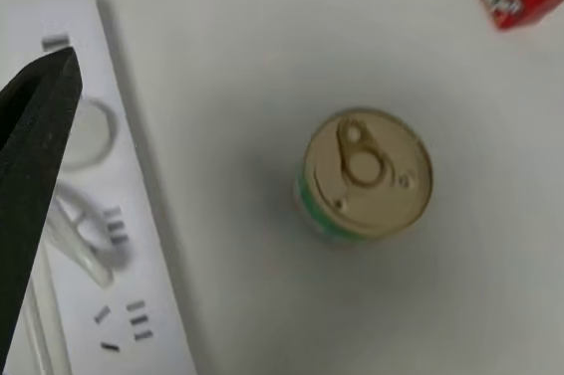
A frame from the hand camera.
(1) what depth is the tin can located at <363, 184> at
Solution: Close to 31.6 centimeters.
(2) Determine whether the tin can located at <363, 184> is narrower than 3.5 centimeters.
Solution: No.
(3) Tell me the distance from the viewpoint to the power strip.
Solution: Depth: 26.9 centimeters.
